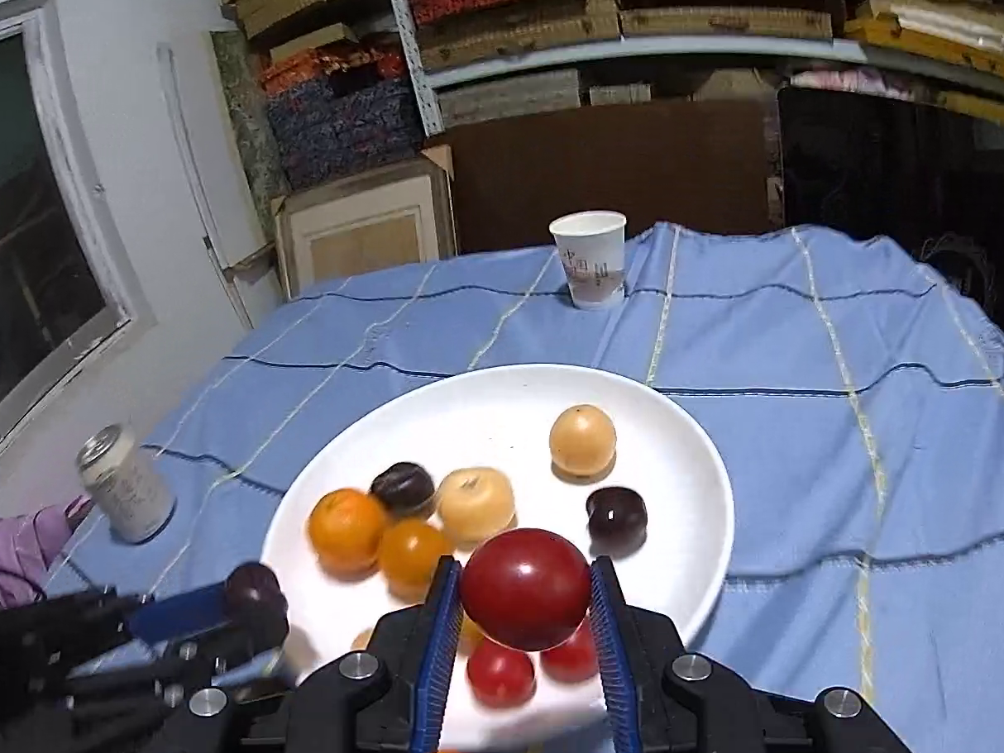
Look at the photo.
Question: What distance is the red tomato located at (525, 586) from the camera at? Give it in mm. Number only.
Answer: 107

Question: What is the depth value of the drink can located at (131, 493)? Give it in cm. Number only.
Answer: 32

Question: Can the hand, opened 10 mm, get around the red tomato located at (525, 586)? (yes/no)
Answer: No

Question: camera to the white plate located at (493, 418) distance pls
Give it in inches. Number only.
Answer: 14

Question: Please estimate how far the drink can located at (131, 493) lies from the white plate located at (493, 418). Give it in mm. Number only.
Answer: 304

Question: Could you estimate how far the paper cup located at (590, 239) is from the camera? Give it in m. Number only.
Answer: 0.43

